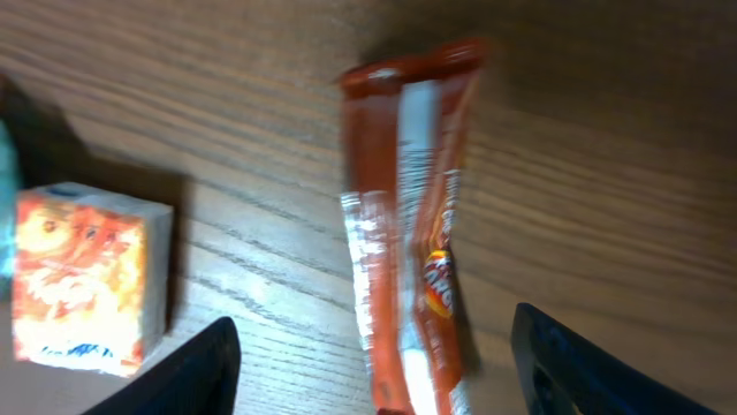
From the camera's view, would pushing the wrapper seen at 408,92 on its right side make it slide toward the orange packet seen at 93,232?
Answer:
yes
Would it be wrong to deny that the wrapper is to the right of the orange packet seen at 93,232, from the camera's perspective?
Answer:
yes
